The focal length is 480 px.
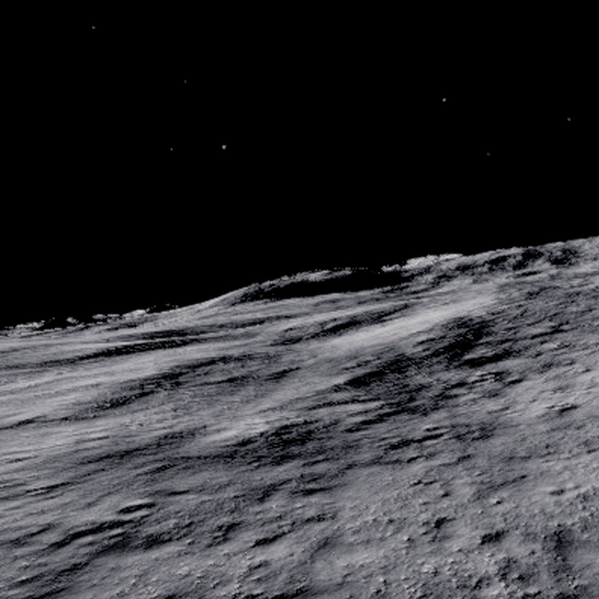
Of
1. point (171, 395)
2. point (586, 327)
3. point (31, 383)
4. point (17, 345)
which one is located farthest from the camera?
point (17, 345)

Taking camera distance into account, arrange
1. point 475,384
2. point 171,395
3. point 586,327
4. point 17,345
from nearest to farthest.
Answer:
point 475,384 → point 171,395 → point 586,327 → point 17,345

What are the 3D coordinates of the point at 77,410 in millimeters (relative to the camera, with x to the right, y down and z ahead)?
(-10045, 4998, 24547)

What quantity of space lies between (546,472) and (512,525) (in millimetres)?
2842

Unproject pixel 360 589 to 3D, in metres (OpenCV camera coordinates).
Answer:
(1.01, 4.38, 7.90)

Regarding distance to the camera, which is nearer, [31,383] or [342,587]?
[342,587]

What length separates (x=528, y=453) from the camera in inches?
499

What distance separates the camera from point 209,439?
17.2m

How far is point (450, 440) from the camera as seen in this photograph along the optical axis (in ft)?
47.2

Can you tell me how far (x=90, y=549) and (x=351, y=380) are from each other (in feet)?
52.3

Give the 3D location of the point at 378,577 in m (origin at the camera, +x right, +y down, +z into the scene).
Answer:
(1.33, 4.36, 8.15)

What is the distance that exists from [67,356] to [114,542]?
4565 cm

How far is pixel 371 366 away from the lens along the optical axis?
2735cm

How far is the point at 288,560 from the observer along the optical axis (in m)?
9.00

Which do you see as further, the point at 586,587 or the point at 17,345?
the point at 17,345

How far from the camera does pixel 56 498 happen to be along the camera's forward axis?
43.7ft

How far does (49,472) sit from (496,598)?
12943mm

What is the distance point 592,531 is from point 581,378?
12410mm

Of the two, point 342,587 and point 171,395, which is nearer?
point 342,587

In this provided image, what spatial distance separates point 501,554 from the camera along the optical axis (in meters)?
8.29

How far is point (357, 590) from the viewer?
25.8ft

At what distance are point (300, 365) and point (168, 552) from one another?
68.7ft

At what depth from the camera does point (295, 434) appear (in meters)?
16.8
